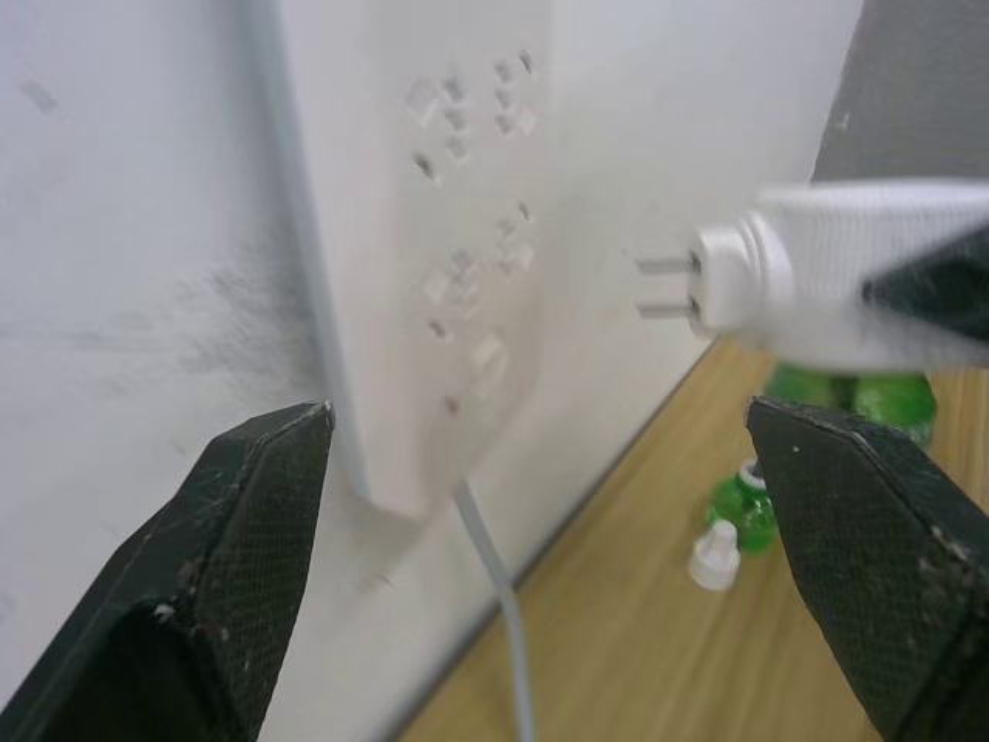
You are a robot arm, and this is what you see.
object width the white cap - 2.5cm.
the white cap length - 4.2cm.
lens-to-white cap distance - 34.1cm.
